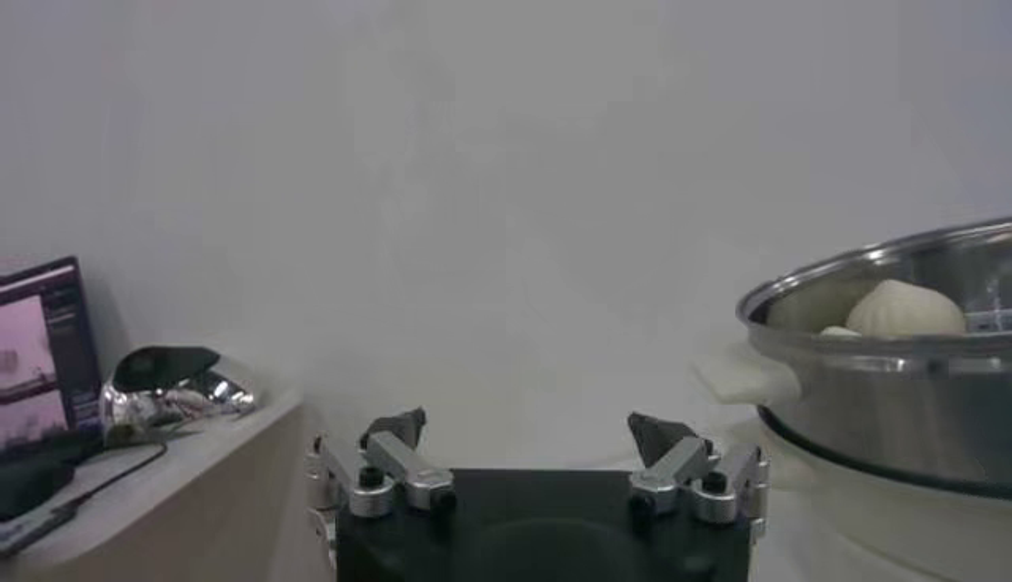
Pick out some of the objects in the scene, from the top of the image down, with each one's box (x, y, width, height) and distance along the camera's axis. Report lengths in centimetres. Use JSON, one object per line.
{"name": "metal steamer pot", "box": [694, 218, 318, 282], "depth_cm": 22.8}
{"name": "laptop", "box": [0, 258, 101, 262], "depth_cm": 66.7}
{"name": "white steamed bun", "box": [846, 280, 120, 57], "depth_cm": 40.2}

